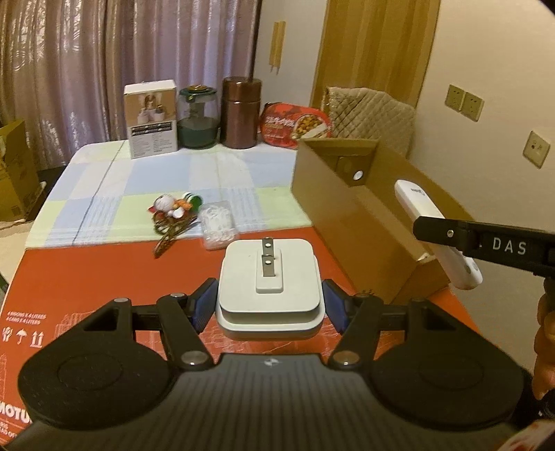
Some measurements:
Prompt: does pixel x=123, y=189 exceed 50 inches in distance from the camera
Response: no

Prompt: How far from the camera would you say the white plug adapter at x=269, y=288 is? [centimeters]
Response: Along the camera's viewing axis, the white plug adapter at x=269, y=288 is 12.8 centimeters out.

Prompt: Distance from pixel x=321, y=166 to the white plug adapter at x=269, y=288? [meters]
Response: From the white plug adapter at x=269, y=288 to pixel x=321, y=166 it is 0.330 meters.

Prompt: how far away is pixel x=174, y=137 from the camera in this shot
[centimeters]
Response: From the lens, pixel x=174, y=137 is about 62.9 centimeters away.

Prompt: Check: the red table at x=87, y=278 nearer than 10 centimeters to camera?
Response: no

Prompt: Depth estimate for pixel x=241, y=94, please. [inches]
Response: The distance between the lens and pixel x=241, y=94 is 24.2 inches.

